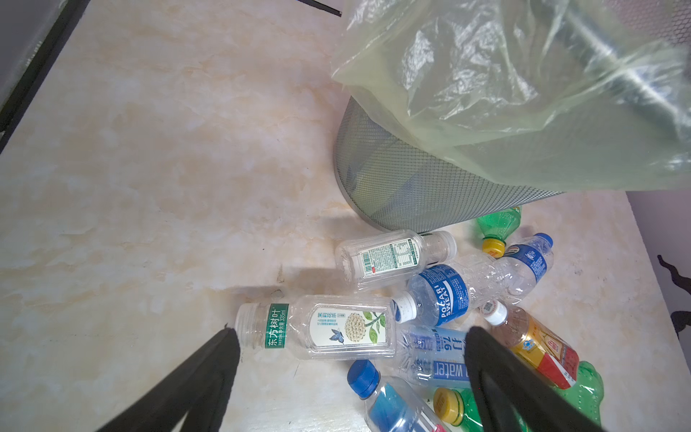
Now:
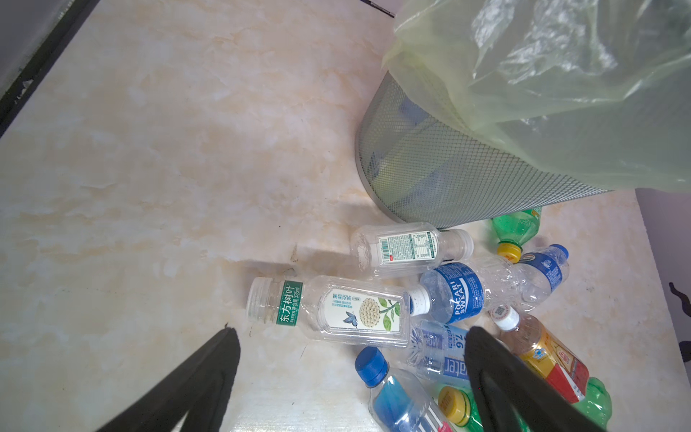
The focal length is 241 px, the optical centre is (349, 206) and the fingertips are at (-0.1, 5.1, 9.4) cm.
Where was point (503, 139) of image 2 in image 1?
[455, 158]
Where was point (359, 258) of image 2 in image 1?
[345, 271]
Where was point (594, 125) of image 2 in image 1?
[533, 144]
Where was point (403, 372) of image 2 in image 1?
[395, 379]
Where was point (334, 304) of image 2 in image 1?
[320, 324]
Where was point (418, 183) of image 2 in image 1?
[393, 193]
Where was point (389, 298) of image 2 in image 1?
[374, 310]
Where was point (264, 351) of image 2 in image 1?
[257, 375]
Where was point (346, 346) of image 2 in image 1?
[337, 361]
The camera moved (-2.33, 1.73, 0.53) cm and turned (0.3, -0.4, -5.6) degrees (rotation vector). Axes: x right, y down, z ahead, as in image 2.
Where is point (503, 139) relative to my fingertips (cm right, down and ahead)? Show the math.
Match in image 1: (455, 158)
Lens distortion: small
With the camera's turn undone = (455, 158) rotated by (-0.3, 0.4, 5.6) degrees = (461, 170)
Shift in x = 461 - 503 = -42 px
Pixels from centre = 461 - 349 = 112 px
Depth = (focal length · move right - pixels from centre · move ahead) / shift = (241 · (-2.33) - 112 · 0.53) / (-42) = (-561.53 - 59.36) / (-42) = -620.89 / (-42) = 14.8 cm
Right of the camera ≈ 9.4 cm
Down from the camera ≈ -3.8 cm
Offset = (right, down, depth) - fingertips = (9.4, -3.8, 14.8) - (-0.1, 5.1, 9.4) = (9.5, -8.9, 5.4) cm
Between the fingers? no
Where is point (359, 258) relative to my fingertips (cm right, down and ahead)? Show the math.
Match in image 1: (345, 271)
Lens distortion: small
With the camera's turn undone = (345, 271) rotated by (-0.3, 0.4, 5.6) degrees = (340, 272)
Shift in x = 340 - 359 = -19 px
Pixels from centre = 340 - 349 = -9 px
Depth = (focal length · move right - pixels from centre · move ahead) / shift = (241 · (-2.33) - (-9) · 0.53) / (-19) = (-561.53 - (-4.77)) / (-19) = -556.76 / (-19) = 29.3 cm
Right of the camera ≈ 1.3 cm
Down from the camera ≈ 5.9 cm
Offset = (right, down, depth) - fingertips = (1.3, 5.9, 29.3) - (-0.1, 5.1, 9.4) = (1.4, 0.8, 19.9) cm
Between the fingers? no
